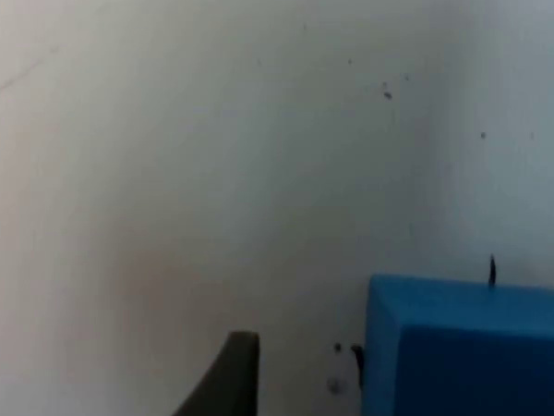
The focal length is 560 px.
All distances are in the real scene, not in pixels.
1. If I drew a straight line from the spot at (387, 82) to the spot at (210, 295), how long would it be?
Approximately 2.3 inches.
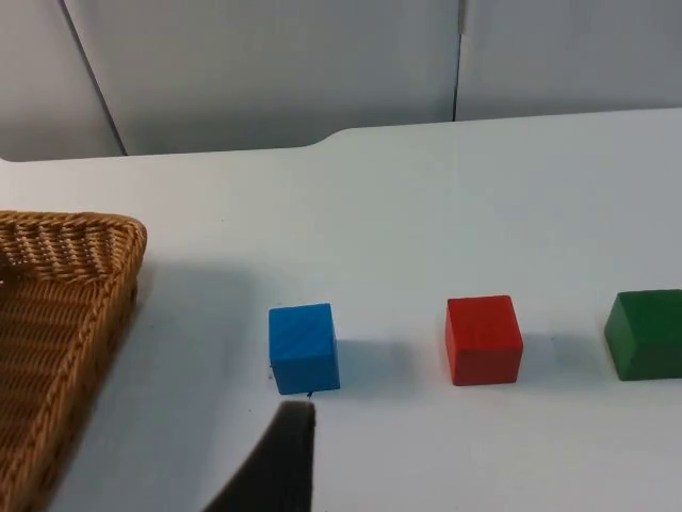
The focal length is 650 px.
2. If I drew a straight line from the green cube near (645, 335) to the red cube near (484, 339), how long would it be?
Approximately 4.3 inches.
